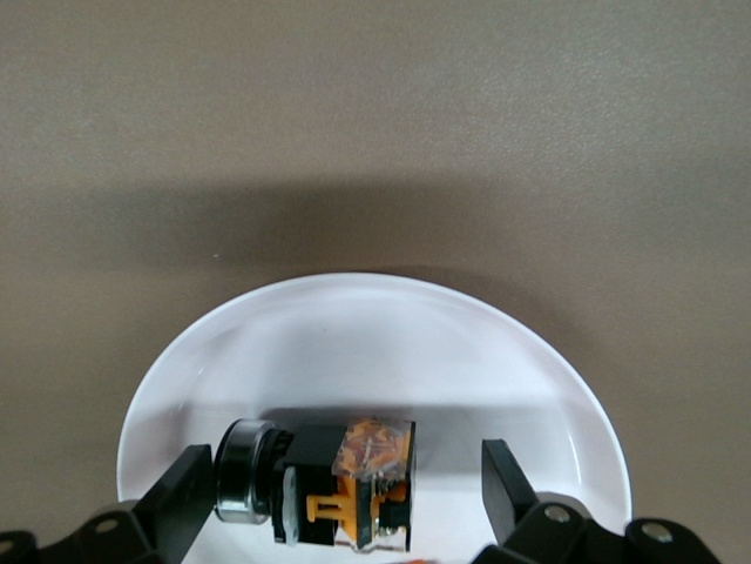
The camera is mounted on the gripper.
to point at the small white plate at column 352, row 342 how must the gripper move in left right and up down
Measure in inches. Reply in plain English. Adjust 0.1 inches to the right and 1.5 inches up.
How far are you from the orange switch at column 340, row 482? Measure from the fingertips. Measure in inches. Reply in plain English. Distance is 0.8 inches.
